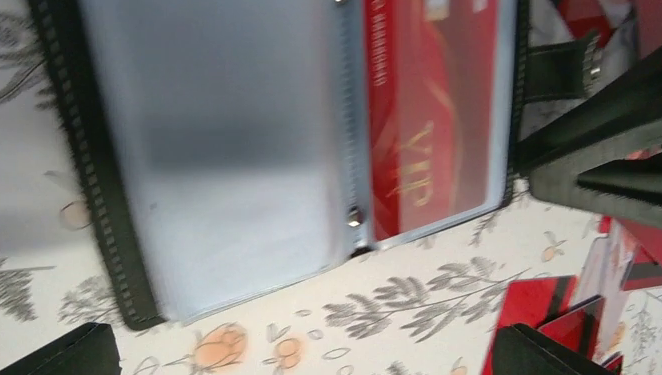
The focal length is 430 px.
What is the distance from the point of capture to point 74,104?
0.335ft

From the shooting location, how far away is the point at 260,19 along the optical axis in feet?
0.38

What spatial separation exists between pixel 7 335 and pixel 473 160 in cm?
15.8

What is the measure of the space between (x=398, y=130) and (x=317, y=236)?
42 millimetres

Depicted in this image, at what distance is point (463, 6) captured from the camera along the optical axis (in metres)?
0.14

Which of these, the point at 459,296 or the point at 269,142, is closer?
the point at 269,142

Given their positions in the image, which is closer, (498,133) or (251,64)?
(251,64)

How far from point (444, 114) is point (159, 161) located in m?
0.09

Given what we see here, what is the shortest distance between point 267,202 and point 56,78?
6.2 cm

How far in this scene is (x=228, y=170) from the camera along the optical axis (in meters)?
0.12

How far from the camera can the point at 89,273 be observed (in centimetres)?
11.8

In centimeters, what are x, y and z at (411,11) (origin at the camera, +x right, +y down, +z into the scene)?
(2.4, -5.2, 13.0)

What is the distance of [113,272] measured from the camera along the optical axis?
0.388 ft

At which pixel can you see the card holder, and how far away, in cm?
(213, 153), 11.6 cm

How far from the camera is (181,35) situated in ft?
0.36

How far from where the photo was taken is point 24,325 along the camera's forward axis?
0.11 m

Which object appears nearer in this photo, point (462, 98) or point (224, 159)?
point (224, 159)

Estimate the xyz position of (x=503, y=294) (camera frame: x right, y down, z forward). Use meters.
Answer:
(0.081, 0.051, 0.211)
